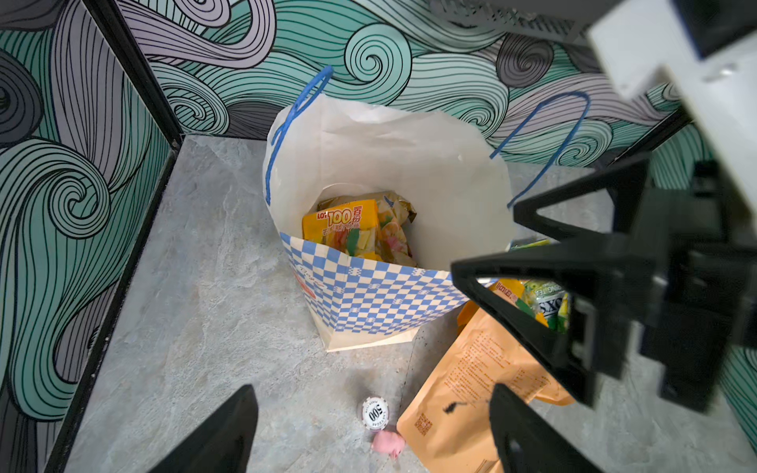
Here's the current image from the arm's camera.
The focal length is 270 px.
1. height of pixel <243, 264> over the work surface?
0.0 inches
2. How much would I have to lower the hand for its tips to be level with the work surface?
14.8 inches
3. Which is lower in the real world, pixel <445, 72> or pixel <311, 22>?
pixel <445, 72>
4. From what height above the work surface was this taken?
18.9 inches
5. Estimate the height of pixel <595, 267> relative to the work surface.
16.3 inches
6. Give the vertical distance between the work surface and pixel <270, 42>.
7.4 inches
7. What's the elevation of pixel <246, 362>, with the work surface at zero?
0.0 inches
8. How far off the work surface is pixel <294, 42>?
7.6 inches
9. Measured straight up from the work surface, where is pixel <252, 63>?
5.9 inches
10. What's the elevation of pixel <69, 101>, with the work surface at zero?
6.5 inches
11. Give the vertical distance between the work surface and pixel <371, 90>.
4.9 inches
